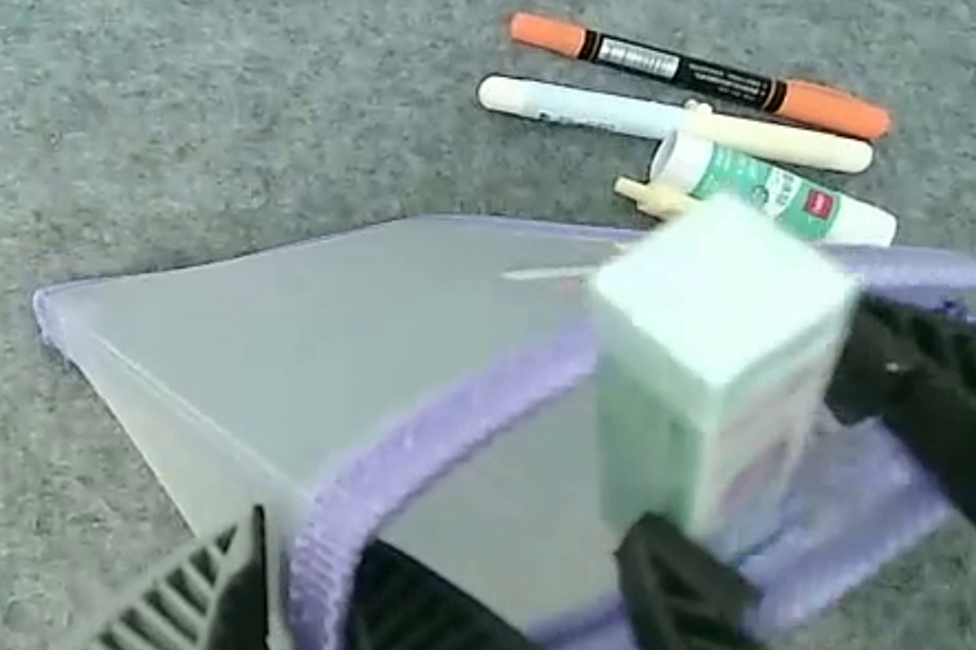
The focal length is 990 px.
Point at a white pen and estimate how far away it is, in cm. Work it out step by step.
Position in the image: (518, 98)
Opposite edges: (478, 88), (872, 155)
Size in the image = sqrt((872 - 478)**2 + (155 - 88)**2) = 400 px
Actual size ~ 14.4 cm
Depth = focal length * actual size / size in the image = 990 * 14.4 / 400 = 35.6 cm
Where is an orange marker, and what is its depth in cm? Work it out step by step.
Position in the image: (803, 102)
Opposite edges: (509, 24), (888, 124)
Size in the image = sqrt((888 - 509)**2 + (124 - 24)**2) = 392 px
Actual size ~ 14.2 cm
Depth = focal length * actual size / size in the image = 990 * 14.2 / 392 = 35.9 cm
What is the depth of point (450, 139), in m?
0.339
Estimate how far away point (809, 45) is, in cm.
37.3
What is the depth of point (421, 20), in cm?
35.0
